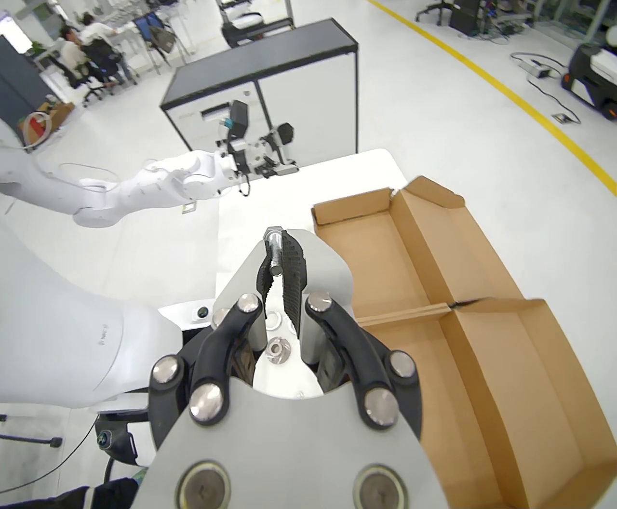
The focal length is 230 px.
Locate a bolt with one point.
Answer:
(274, 255)

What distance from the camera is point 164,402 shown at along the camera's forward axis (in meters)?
0.06

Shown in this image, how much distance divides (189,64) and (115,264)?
1408mm

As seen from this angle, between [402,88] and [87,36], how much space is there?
4.60 m

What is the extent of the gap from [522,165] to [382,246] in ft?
5.15

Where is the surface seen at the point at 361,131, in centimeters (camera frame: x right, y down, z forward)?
(51.8, -93.6, 188.0)

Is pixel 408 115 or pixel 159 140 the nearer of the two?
pixel 408 115

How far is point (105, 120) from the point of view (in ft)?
10.01

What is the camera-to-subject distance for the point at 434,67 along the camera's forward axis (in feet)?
7.03

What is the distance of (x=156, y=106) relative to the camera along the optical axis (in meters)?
2.88

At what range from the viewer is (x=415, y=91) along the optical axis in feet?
6.56

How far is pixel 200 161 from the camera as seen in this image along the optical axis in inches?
20.62

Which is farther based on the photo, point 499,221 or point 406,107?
point 406,107

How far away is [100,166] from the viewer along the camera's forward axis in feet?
7.83

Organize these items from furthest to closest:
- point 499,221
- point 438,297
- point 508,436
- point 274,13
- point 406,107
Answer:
point 274,13, point 406,107, point 499,221, point 438,297, point 508,436

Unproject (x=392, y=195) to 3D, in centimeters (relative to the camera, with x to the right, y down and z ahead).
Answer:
(25.0, -13.4, 61.3)

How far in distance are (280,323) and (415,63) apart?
9.543 feet

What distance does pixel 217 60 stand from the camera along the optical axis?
95.2 centimetres
